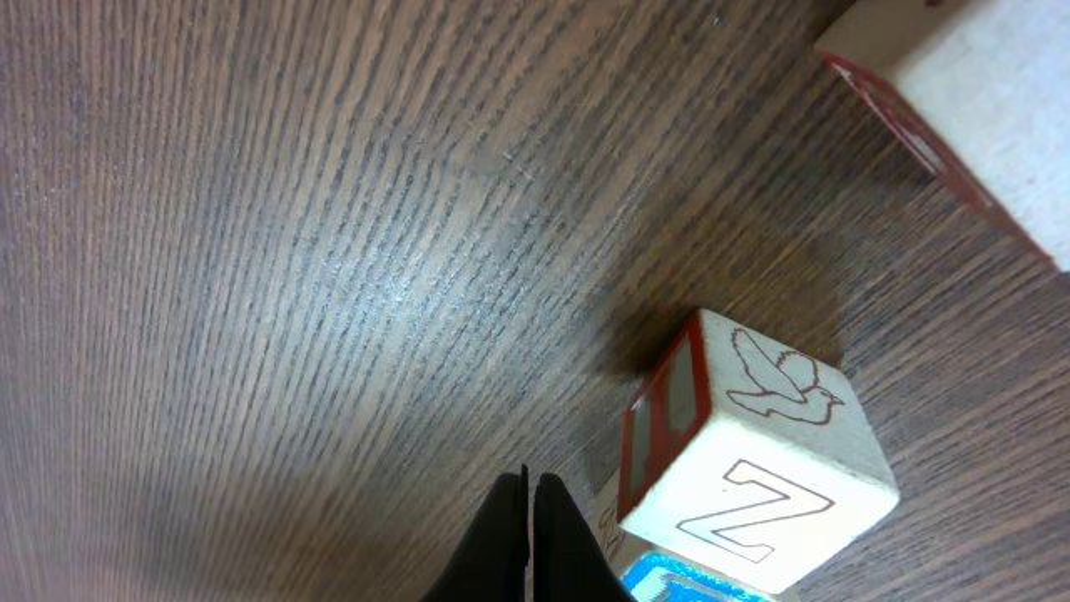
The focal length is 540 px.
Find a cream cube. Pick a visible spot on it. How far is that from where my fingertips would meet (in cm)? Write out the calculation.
Where the fingertips would meet: pixel (528, 499), depth ≈ 9.5 cm
Cream cube: pixel (756, 487), depth ≈ 7.8 cm
Ahead = object depth - fingertip depth = 7.8 - 9.5 = -1.7 cm
Right of the fingertips ≈ 3.3 cm
Down from the fingertips ≈ -0.8 cm
Total distance = sqrt(ahead^2 + right^2 + down^2) = sqrt((-1.7)^2 + 3.3^2 + (-0.8)^2) = 3.8 cm
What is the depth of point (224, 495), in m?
0.165
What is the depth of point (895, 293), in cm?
9.0
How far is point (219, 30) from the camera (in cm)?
9.2
